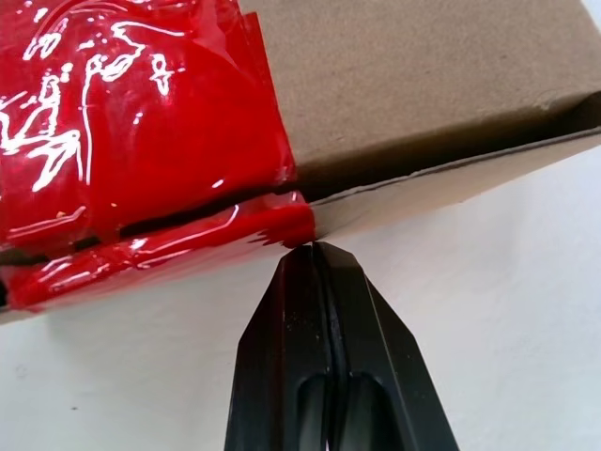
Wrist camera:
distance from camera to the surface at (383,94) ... 6.6 cm
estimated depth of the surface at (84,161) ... 6.5 cm
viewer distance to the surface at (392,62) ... 6.7 cm
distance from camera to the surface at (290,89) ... 6.8 cm
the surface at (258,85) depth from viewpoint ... 6.8 cm
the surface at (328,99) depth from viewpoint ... 6.7 cm
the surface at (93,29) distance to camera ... 7.3 cm
